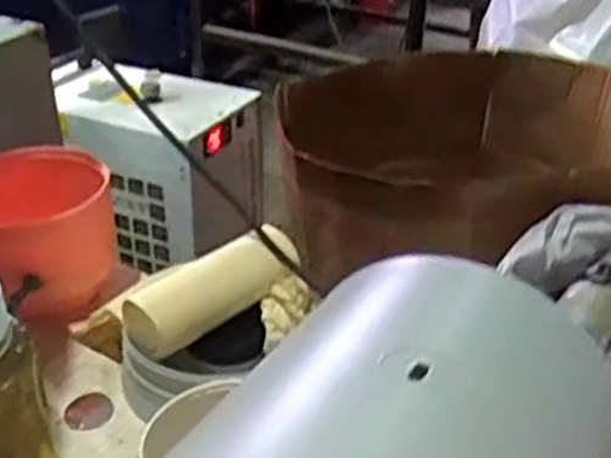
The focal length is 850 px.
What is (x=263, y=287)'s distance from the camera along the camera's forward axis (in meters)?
0.660

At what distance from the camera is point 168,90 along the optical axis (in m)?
1.810

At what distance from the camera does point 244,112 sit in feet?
5.948

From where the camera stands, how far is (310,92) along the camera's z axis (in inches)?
68.96

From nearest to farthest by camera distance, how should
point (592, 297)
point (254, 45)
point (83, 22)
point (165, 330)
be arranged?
point (592, 297) < point (165, 330) < point (83, 22) < point (254, 45)

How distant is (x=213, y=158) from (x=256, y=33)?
109.5 centimetres

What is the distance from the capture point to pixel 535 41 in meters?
1.956

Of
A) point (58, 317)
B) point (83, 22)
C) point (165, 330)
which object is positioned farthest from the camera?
point (83, 22)

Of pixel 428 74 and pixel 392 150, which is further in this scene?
pixel 392 150

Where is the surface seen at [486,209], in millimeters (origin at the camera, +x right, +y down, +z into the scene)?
(265, -29, 1265)

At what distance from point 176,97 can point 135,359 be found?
1.242 metres

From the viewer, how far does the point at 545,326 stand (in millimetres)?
330

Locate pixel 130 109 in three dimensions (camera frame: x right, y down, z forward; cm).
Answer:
(-36.2, -24.9, 175.4)

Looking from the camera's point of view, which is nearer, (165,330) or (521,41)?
(165,330)

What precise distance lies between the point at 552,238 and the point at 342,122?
2.411ft

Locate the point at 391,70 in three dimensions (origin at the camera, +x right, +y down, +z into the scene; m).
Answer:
(0.160, -0.298, 1.612)

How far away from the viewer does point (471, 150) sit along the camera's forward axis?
1733 millimetres

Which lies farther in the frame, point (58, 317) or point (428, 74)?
point (428, 74)

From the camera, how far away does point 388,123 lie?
1.758 metres

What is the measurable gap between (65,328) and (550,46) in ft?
5.057

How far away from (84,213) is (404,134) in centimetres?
113.1

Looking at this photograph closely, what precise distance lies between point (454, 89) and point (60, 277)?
1055 mm

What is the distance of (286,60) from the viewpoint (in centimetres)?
285.8
